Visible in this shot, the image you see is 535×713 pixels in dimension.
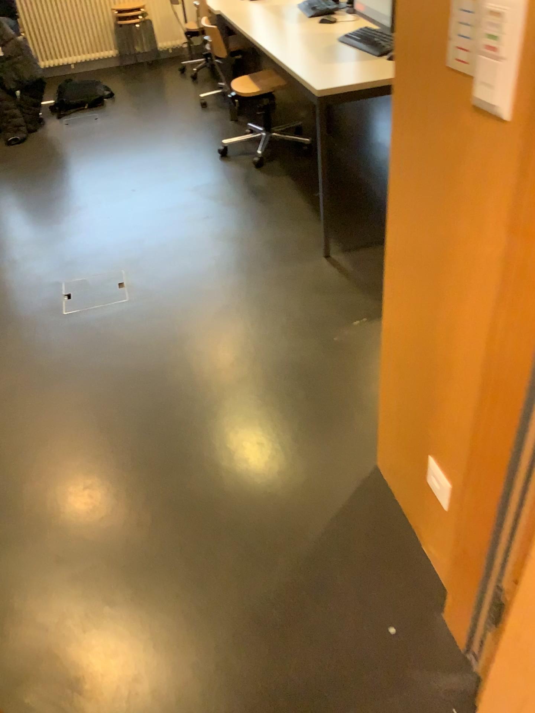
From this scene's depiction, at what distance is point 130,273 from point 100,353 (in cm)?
60

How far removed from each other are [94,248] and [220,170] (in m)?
1.09

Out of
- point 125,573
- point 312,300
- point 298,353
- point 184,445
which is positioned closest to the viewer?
point 125,573

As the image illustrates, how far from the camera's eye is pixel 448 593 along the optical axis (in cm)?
131

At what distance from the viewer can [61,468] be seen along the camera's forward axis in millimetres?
1854

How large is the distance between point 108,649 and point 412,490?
0.82 meters

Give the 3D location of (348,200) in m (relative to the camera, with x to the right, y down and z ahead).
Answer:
(0.44, -0.80, 3.18)

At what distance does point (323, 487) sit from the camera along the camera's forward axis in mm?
1713

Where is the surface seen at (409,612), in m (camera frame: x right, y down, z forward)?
(0.34, 0.62, 1.39)

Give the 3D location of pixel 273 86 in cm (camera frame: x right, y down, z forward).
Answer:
(4, -163, 368)

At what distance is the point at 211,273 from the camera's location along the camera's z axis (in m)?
2.72

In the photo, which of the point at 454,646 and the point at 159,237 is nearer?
the point at 454,646

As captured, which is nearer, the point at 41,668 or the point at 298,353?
the point at 41,668

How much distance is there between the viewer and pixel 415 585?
4.74 feet

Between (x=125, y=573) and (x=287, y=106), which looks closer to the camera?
(x=125, y=573)

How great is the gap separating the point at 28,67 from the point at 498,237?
4.68 meters

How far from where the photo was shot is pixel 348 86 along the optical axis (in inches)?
93.5

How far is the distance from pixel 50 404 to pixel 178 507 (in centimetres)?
71

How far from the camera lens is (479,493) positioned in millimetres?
1043

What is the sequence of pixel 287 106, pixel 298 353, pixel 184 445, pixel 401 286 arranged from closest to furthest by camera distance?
pixel 401 286 < pixel 184 445 < pixel 298 353 < pixel 287 106

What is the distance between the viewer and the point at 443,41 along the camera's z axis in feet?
2.94

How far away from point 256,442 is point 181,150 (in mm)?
2826

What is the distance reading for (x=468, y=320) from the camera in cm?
101
